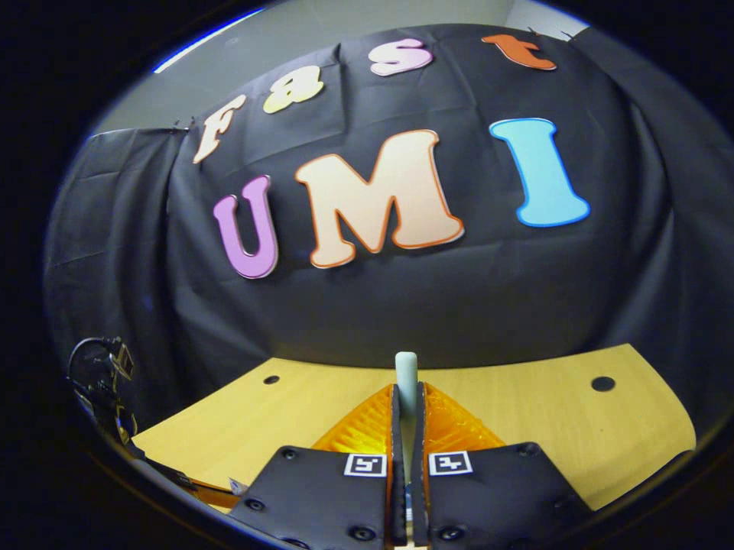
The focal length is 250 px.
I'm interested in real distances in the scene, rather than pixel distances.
- Pixel [286, 214] to pixel [224, 406], how far?
- 62.1 cm.
- Tell me which of pixel [430, 138] and pixel [567, 186] sits nearer to the lens.
- Pixel [567, 186].
- What is the depth value of pixel [348, 292]?
- 60.8 cm.
- In terms of distance to the camera, which is greater: pixel [578, 159] or pixel [286, 214]?
- Pixel [286, 214].
